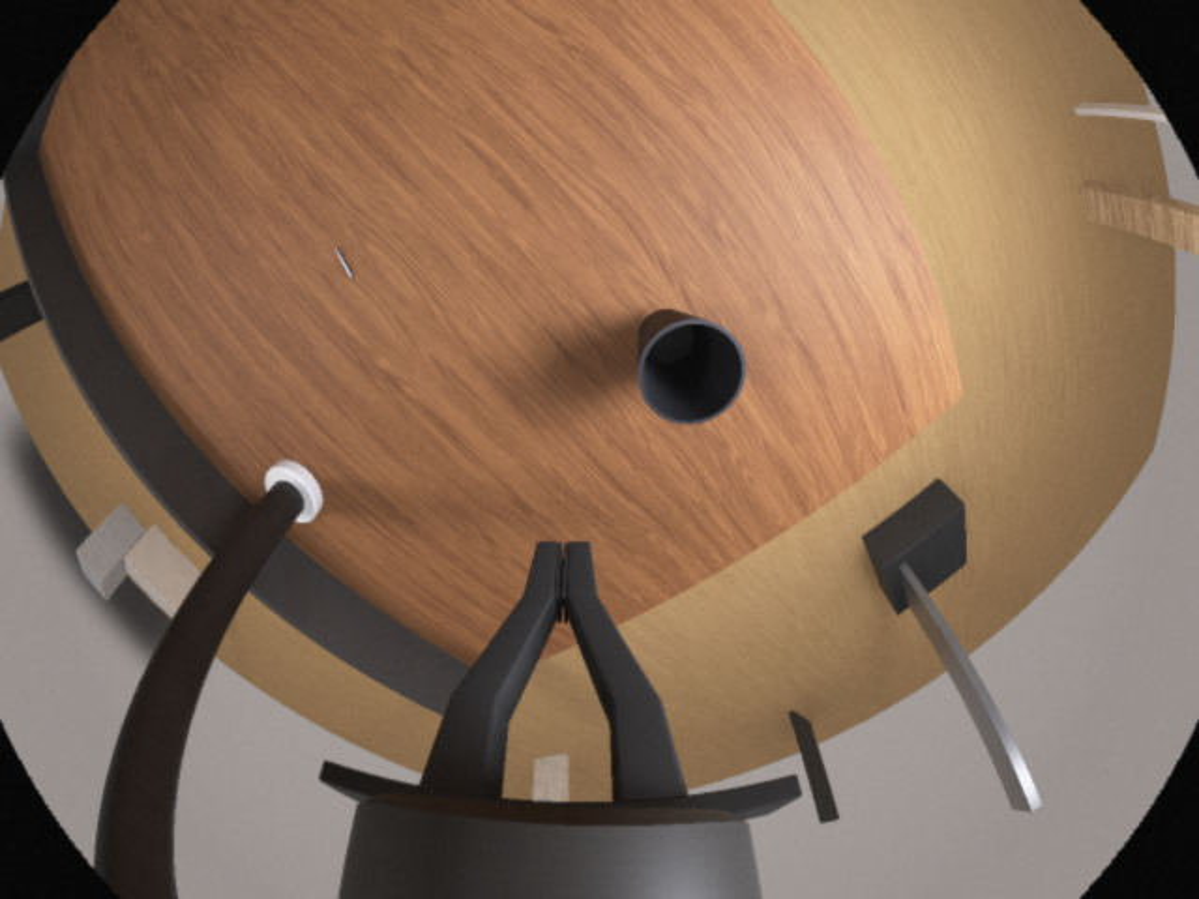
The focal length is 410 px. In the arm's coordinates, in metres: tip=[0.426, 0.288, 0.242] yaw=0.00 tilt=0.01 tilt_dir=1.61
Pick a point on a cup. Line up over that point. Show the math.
Cup: at (688, 368)
Going straight down, the gripper lands at: (579, 348)
Error right in the picture ≈ 0.098 m
Error up in the picture ≈ -0.010 m
Picture right, in the arm's axes = (cos(yaw), sin(yaw)) = (cos(0.00), sin(0.00)) = (1.000, 0.000)
Picture up, in the arm's axes = (-sin(yaw), cos(yaw)) = (0.000, 1.000)
Move = error right · picture right + error up · picture up = 0.098 · (1.000, 0.000) + (-0.010) · (0.000, 1.000) = (0.098, -0.010) m
New position = tip + move = (0.426, 0.288) + (0.098, -0.010) = (0.524, 0.278) m
Distance to move = √(0.098² + (-0.010)²) = 0.099 m
Already lined up (within 0.02 m)? 0.099 ≥ 0.02, so no
